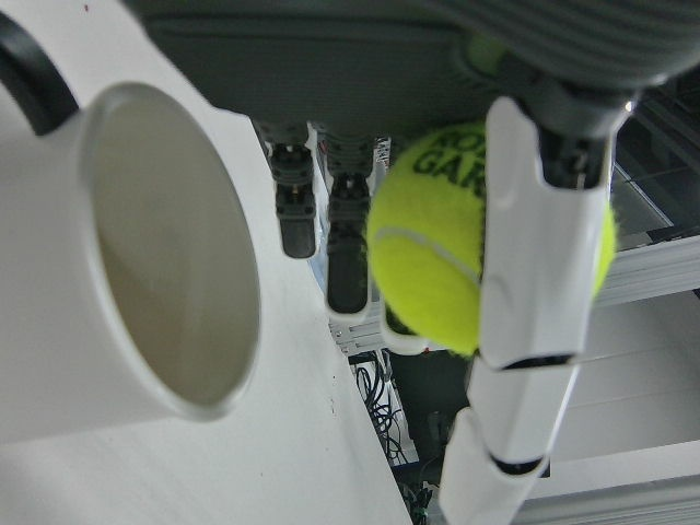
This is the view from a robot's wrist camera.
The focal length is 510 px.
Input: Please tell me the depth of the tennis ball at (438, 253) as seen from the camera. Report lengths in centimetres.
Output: The depth is 9.7 centimetres.
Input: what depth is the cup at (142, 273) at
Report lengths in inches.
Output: Looks like 6.4 inches.
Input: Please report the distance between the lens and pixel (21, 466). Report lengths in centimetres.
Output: Approximately 18.2 centimetres.
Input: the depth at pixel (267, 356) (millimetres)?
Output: Estimated at 442 millimetres.
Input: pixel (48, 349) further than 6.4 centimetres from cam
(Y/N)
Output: Y
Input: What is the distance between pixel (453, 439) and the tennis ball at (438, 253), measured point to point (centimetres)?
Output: Looks like 3.9 centimetres.
